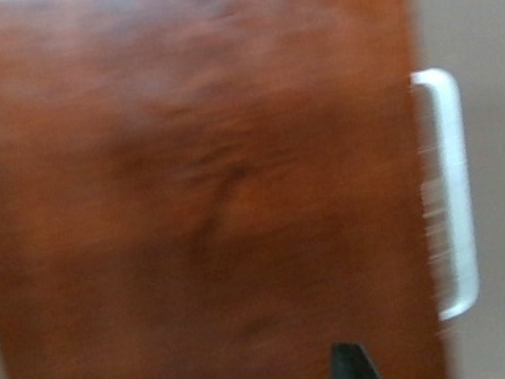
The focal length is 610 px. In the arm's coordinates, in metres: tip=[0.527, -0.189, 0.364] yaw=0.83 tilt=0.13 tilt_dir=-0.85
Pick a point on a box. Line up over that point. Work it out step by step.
Box: at (186, 216)
Going straight down, the gripper lands at: (175, 178)
Error right in the picture ~ 0.005 m
Error up in the picture ~ -0.021 m
Picture right, in the arm's axes = (cos(yaw), sin(yaw)) = (cos(0.83), sin(0.83)) = (0.675, 0.738)
Picture up, in the arm's axes = (-sin(yaw), cos(yaw)) = (-0.738, 0.675)
Move = error right * picture right + error up * picture up = 0.005 * (0.675, 0.738) + (-0.021) * (-0.738, 0.675) = (0.019, -0.010) m
Target = tip + move = (0.527, -0.189) + (0.019, -0.010) = (0.546, -0.199) m
Distance to move = sqrt(0.019**2 + (-0.010)**2) = 0.021 m
Lined up already (within 0.02 m)? 0.021 >= 0.02, so no
